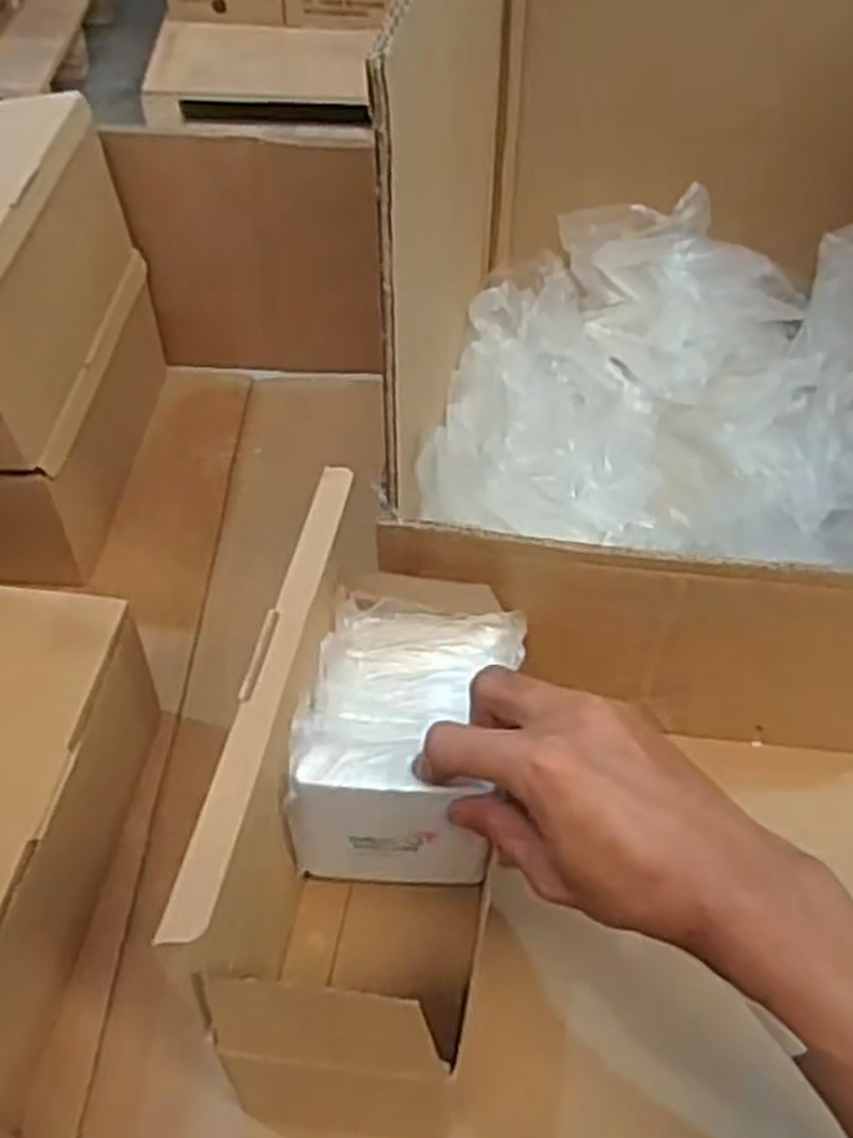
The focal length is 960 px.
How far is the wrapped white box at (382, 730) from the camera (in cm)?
46.4
